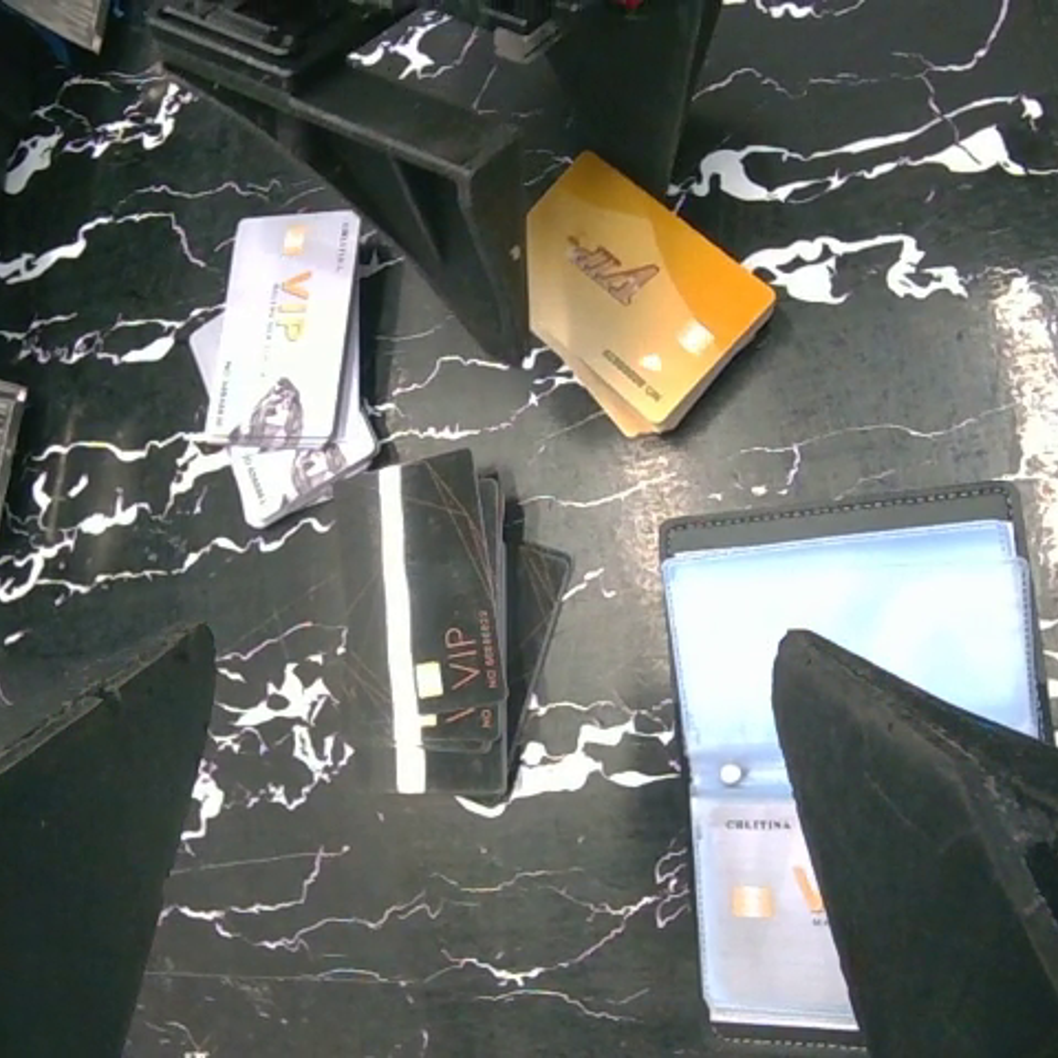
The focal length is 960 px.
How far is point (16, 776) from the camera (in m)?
0.090
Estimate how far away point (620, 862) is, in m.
0.298
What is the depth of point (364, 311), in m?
0.362
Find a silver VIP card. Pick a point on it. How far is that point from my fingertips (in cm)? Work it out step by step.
Where the fingertips would meet: pixel (487, 652), depth ≈ 14.9 cm
Silver VIP card: pixel (276, 408), depth ≈ 34.7 cm
Forward = object depth − fingertip depth = 34.7 − 14.9 = 19.8 cm
Right of the fingertips ≈ -8.0 cm
Down from the fingertips ≈ -6.5 cm
Distance = √(forward² + right² + down²) = √(19.8² + (-8.0)² + (-6.5)²) = 22.3 cm
